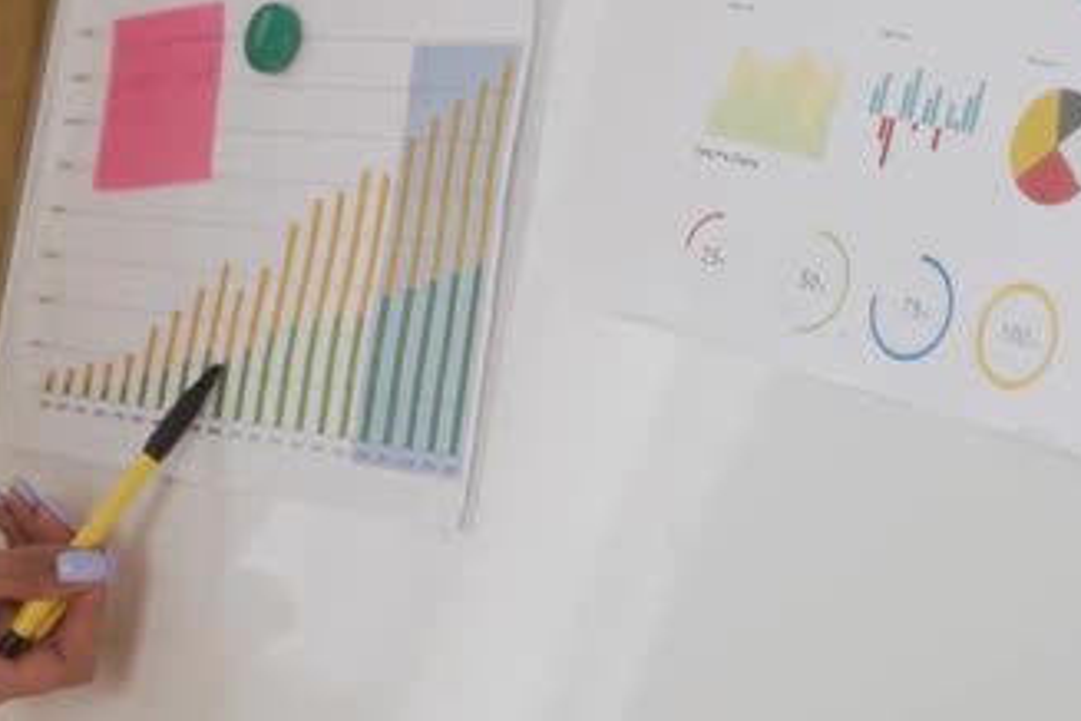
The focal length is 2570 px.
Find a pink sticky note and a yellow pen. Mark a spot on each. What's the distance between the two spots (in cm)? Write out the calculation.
Pink sticky note: at (163, 100), depth ≈ 101.7 cm
Yellow pen: at (110, 510), depth ≈ 97.6 cm
Gap across the image ≈ 15.8 cm
Depth gap = 101.7 − 97.6 = 4.1 cm
Distance = √(gap across the image² + depth gap²) = √(15.8² + 4.1²) = 16.3 cm
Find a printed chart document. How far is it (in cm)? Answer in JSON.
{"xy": [960, 77], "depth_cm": 84.1}
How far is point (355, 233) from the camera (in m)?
0.962
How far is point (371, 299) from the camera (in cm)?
95.5
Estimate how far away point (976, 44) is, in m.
0.840
